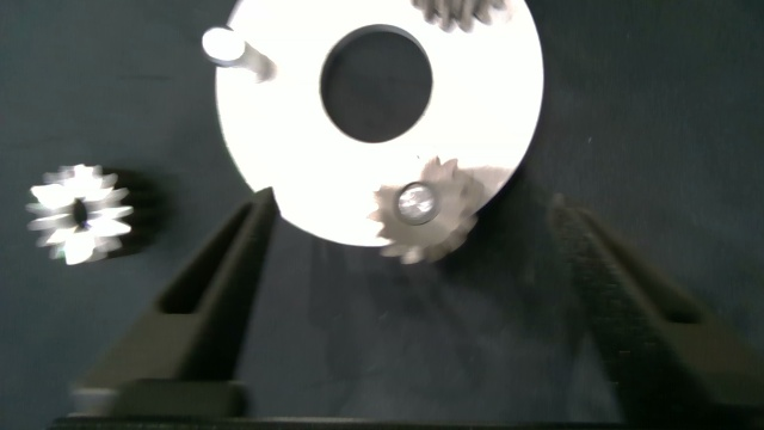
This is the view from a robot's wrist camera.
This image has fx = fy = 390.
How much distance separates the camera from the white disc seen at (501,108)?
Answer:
Approximately 6.3 in
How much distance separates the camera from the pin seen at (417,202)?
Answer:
Approximately 5.3 in
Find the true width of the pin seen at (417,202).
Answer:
Approximately 0.6 in
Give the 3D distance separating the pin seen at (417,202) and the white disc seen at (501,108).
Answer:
Approximately 2.3 in
